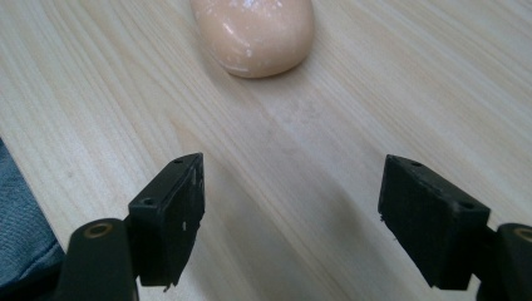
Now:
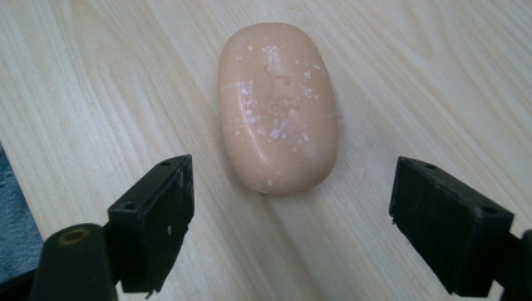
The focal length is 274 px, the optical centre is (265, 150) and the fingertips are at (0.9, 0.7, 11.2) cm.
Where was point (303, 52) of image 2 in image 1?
out of view
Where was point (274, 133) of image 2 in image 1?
[246, 3]
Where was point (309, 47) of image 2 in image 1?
out of view
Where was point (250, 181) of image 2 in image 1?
[229, 57]
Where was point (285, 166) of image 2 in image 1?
[262, 31]
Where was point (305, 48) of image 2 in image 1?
out of view
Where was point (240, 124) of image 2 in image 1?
[211, 3]
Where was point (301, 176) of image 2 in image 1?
[280, 41]
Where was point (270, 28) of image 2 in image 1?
out of view
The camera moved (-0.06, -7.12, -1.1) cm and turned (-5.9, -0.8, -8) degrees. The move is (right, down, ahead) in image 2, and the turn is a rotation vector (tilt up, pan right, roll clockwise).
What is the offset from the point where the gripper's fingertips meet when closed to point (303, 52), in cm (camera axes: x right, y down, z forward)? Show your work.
Match in image 1: out of view, so can't triangulate
Estimated depth ≈ 13.8 cm
Right of the camera = (x - centre x) * depth / focal length = (303 - 265) * 13.8 / 274 = 1.9 cm
Down from the camera = (y - centre y) * depth / focal length = (52 - 150) * 13.8 / 274 = -4.9 cm
From the fingertips = (right, down, depth) - fingertips = (1.9, -4.9, 13.8) - (0.9, 0.7, 11.2) = (1.0, -5.6, 2.6) cm
Would closing now pinch that exact spot? no
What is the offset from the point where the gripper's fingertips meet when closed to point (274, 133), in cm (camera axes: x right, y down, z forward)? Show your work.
Match in image 1: (246, 3)
Lens distortion: small
Corrected for the turn = (246, 3) rotated by (5.9, 0.8, 8) degrees = (273, -37)
Disparity in y = -37 - 133 = -170 px
Pixels from centre = -37 - 150 = -187 px
Depth = (focal length * move down - pixels from centre * move ahead) / disparity = (274 * (-7.12) - (-187) * (-1.1)) / (-170) = (-1950.88 - 205.7) / (-170) = -2156.58 / (-170) = 12.7 cm
Right of the camera = (x - centre x) * depth / focal length = (274 - 265) * 12.7 / 274 = 0.4 cm
Down from the camera = (y - centre y) * depth / focal length = (133 - 150) * 12.7 / 274 = -0.8 cm
From the fingertips = (right, down, depth) - fingertips = (0.4, -0.8, 12.7) - (0.9, 0.7, 11.2) = (-0.5, -1.5, 1.5) cm
Would closing now pinch that exact spot? no
